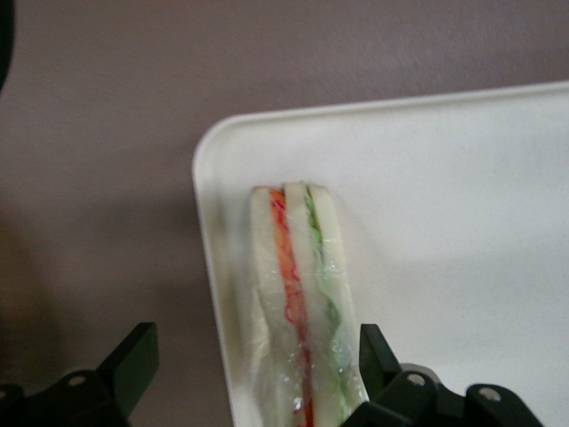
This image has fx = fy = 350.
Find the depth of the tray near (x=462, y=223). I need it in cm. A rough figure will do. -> About 22 cm.
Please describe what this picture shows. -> The picture shows a wrapped sandwich with red and green fillings lying on a white tray, with black gripper fingers at the lower edge of the view.
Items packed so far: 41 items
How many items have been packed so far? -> 41 items
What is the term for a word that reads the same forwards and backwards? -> Such a word is called a palindrome.
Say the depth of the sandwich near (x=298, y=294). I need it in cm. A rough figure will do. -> About 18 cm.
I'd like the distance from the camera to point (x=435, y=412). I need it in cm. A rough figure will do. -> About 10 cm.
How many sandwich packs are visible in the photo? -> There is one sandwich pack visible.
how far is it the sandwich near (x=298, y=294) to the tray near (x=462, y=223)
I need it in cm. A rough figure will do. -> About 12 cm.
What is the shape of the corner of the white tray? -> Rounded
